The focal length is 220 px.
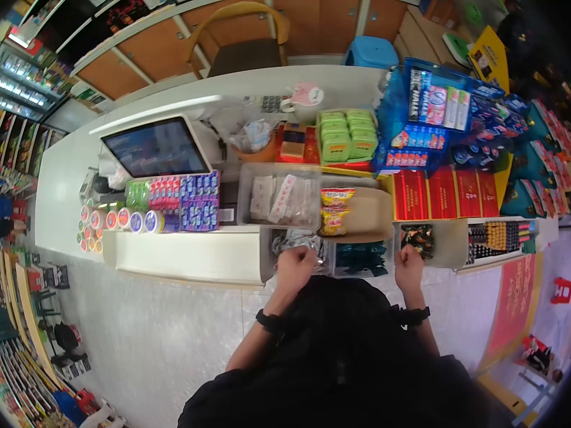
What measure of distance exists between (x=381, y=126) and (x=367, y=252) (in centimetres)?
40.6

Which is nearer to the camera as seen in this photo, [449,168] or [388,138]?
[388,138]

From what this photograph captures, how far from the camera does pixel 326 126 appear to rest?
431mm

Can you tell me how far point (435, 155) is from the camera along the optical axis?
1.450 feet

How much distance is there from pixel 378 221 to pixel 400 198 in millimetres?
137

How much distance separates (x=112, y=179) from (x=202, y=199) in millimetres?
322

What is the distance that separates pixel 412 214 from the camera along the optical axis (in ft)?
1.63

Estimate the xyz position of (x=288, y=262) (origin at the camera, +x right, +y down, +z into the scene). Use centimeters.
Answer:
(0.6, 9.3, 42.0)

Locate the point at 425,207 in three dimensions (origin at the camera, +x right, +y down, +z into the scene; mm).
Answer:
(370, -18, 495)

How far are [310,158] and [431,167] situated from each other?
0.33m

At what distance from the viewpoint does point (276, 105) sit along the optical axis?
636 millimetres

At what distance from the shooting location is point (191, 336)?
144.2cm

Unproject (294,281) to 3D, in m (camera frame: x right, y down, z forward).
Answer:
(0.018, 0.126, 0.395)

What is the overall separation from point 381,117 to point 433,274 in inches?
59.28

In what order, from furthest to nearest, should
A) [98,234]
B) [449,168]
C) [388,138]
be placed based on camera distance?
[98,234] → [449,168] → [388,138]

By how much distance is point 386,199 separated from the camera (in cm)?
61.0

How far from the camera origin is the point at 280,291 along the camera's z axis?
0.39 meters

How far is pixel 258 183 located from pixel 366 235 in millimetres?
355

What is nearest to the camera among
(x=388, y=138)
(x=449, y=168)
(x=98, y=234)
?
(x=388, y=138)

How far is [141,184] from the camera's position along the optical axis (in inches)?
22.20

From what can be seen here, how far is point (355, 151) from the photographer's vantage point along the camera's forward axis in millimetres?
466
